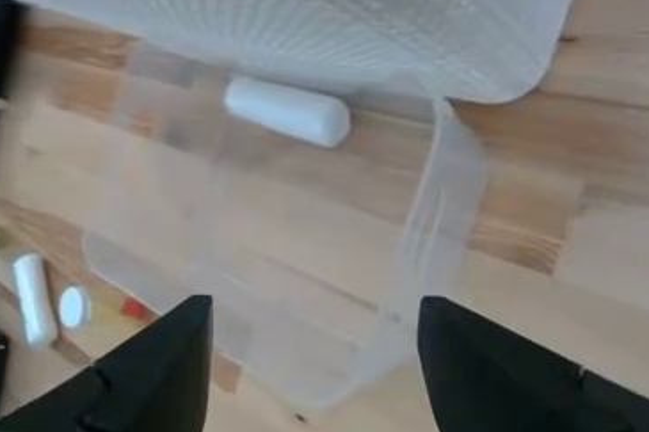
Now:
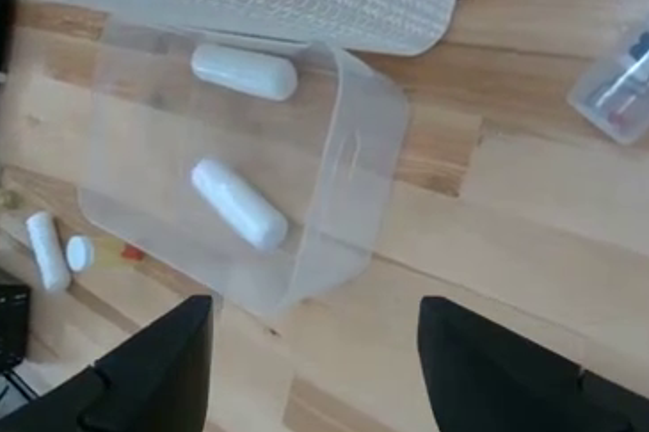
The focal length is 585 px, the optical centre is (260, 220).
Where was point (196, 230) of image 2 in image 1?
[213, 289]
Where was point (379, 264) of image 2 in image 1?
hidden
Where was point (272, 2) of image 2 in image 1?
[389, 9]
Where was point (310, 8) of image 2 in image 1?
[427, 24]
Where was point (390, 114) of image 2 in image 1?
[474, 170]
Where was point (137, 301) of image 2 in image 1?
hidden
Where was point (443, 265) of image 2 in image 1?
hidden
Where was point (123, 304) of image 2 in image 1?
hidden
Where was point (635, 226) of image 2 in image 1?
out of view
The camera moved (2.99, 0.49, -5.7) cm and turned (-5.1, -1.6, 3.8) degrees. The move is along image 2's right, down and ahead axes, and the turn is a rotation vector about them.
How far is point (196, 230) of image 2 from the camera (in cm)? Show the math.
In image 1: (213, 289)
Lens distortion: small
Corrected for the turn = (213, 289) rotated by (5.1, 1.6, -3.8) degrees = (233, 239)
Shift in x = 233 - 196 = 37 px
Pixels from centre = 233 - 260 = -27 px
Depth = (focal length * move right - pixels from centre * move ahead) / shift = (585 * 2.99 - (-27) * (-5.7)) / 37 = (1749.15 - 153.9) / 37 = 1595.25 / 37 = 43.1 cm
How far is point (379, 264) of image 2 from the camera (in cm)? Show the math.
In image 1: hidden, so can't triangulate
Depth: about 33.8 cm
